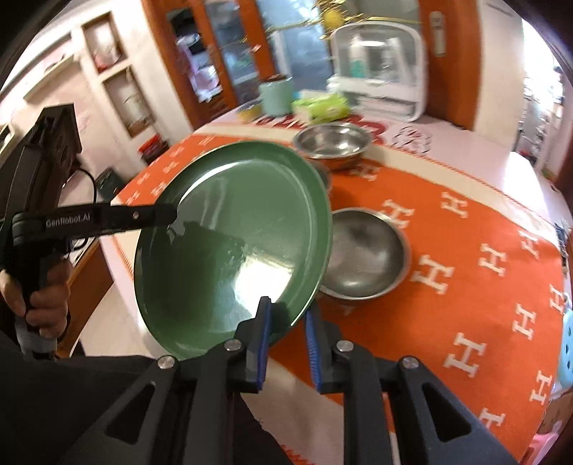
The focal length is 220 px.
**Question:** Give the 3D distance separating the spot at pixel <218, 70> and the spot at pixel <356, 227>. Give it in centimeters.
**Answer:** 122.2 centimeters

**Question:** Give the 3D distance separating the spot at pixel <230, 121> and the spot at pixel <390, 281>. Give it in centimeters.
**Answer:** 78.1 centimeters

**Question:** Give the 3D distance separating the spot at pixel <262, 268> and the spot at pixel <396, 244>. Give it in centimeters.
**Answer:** 14.9 centimeters

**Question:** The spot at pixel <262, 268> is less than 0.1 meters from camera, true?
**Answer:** nope

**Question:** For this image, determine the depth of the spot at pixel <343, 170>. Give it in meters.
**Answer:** 0.377 meters

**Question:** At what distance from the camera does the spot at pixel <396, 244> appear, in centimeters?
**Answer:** 21.1 centimeters

